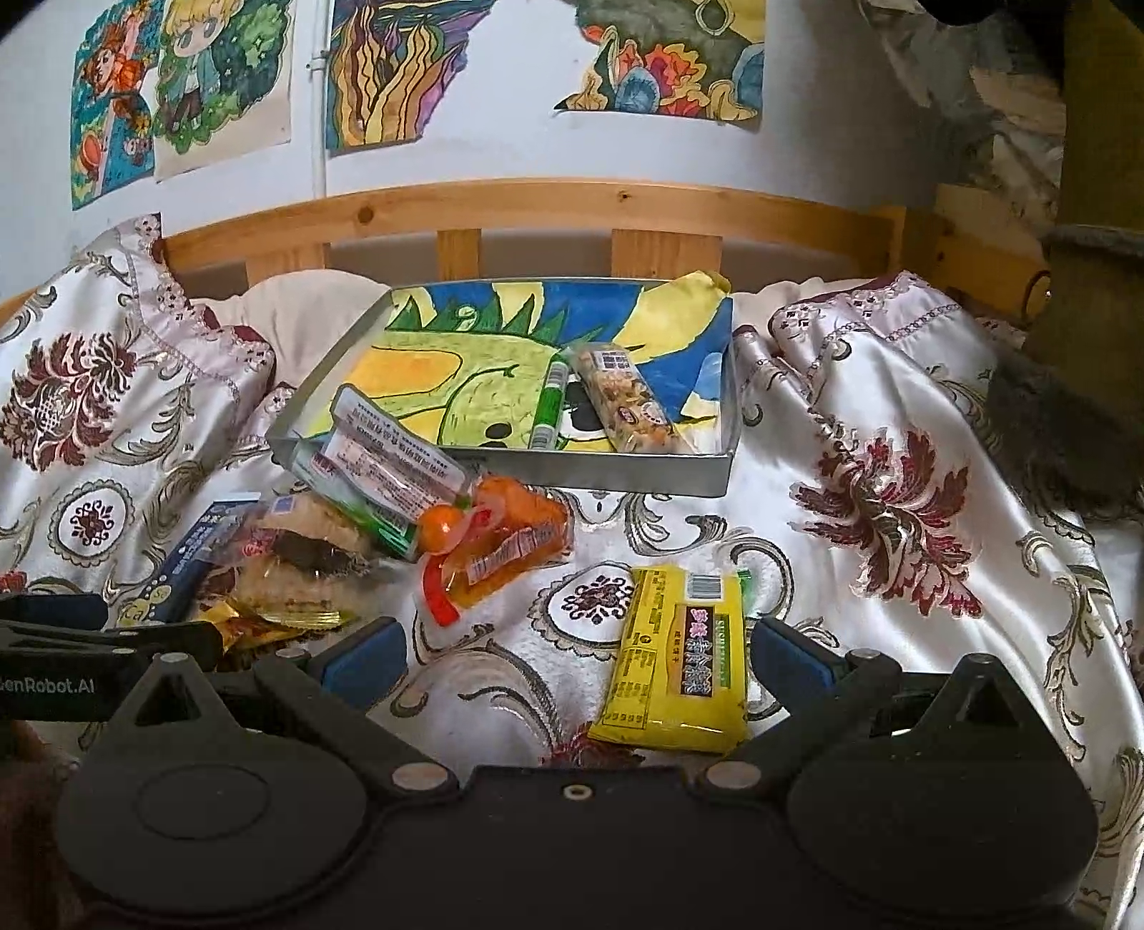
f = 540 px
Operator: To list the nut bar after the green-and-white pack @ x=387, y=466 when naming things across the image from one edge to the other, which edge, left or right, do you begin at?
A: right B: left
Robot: B
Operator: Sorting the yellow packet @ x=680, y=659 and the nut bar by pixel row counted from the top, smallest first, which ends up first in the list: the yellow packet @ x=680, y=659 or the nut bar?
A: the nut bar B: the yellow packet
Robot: A
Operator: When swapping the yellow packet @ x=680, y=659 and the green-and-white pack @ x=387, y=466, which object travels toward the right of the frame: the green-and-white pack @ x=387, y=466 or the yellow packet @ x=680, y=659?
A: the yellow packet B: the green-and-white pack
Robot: B
